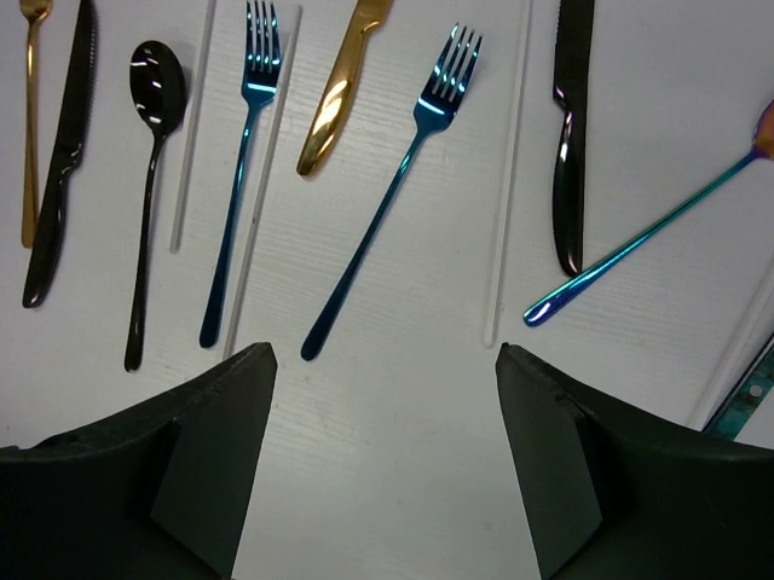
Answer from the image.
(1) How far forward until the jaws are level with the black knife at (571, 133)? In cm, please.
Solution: Approx. 15.9 centimetres.
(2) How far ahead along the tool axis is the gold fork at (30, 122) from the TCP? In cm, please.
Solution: The gold fork at (30, 122): 21.0 centimetres.
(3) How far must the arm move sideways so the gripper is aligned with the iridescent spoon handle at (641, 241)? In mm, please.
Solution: It's 143 millimetres right.
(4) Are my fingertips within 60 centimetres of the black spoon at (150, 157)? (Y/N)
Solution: Y
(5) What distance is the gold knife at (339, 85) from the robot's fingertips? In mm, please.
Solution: The gap is 199 millimetres.
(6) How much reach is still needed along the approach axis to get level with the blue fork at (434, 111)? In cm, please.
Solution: 17.9 centimetres or so.
